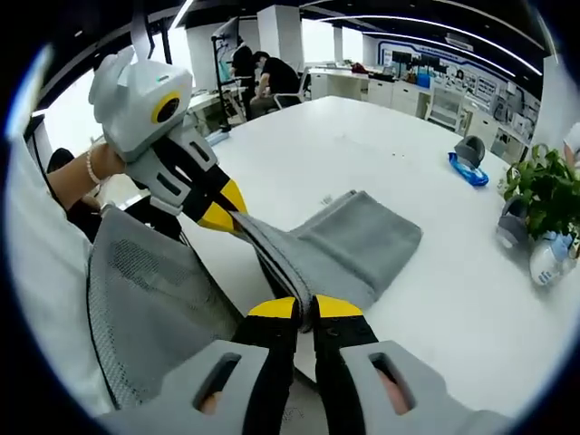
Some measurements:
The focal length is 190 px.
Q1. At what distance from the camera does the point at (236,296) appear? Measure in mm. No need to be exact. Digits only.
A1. 275

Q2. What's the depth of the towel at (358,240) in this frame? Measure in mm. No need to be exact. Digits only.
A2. 317

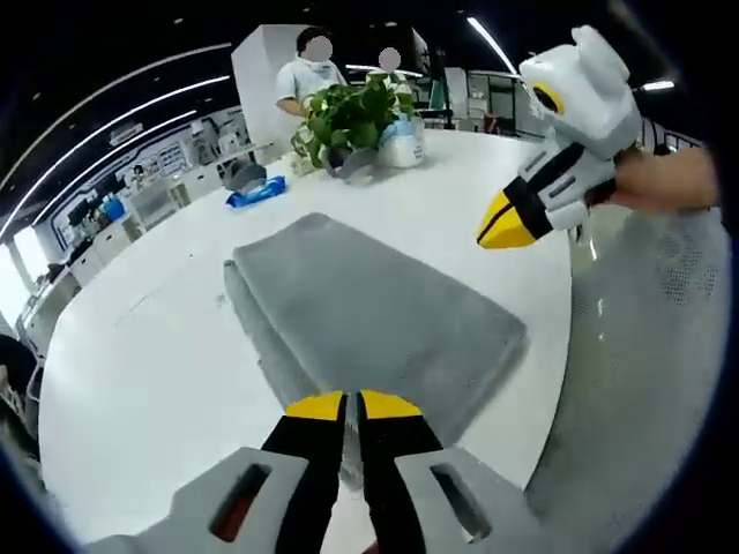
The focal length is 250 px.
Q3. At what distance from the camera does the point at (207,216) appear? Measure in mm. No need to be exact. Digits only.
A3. 600

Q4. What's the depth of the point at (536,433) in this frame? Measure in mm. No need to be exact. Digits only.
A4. 120

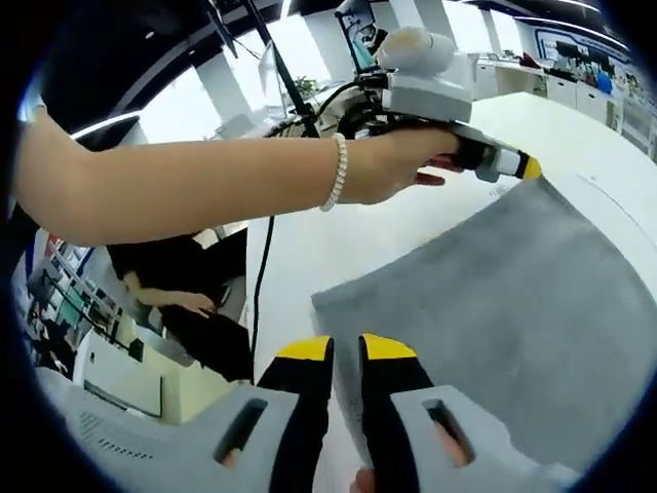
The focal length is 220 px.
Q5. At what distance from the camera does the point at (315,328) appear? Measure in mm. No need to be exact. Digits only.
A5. 208

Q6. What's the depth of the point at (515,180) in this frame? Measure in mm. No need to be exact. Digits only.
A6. 237

